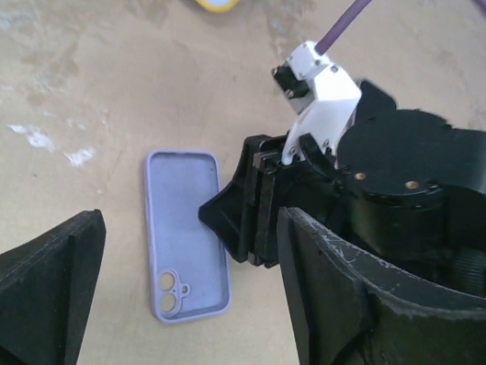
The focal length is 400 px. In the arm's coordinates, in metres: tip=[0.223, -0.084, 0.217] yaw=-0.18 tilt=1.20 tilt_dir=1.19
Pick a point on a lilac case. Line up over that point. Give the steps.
Lilac case: at (188, 257)
Going straight down, the gripper lands at: (89, 253)
Gap right in the image ≈ 0.090 m
Gap up in the image ≈ -0.001 m
Image right, in the arm's axes = (cos(yaw), sin(yaw)) = (cos(-0.18), sin(-0.18)) = (0.984, -0.179)
Image up, in the arm's axes = (-sin(yaw), cos(yaw)) = (0.179, 0.984)
Move = gap right × image right + gap up × image up = 0.090 × (0.984, -0.179) + (-0.001) × (0.179, 0.984) = (0.088, -0.017) m
Target = tip + move = (0.223, -0.084) + (0.088, -0.017) = (0.311, -0.101) m
Length of the move = √(0.088² + (-0.017)²) = 0.090 m
Lined up to begin with (within 0.02 m)? 0.090 ≥ 0.02, so no
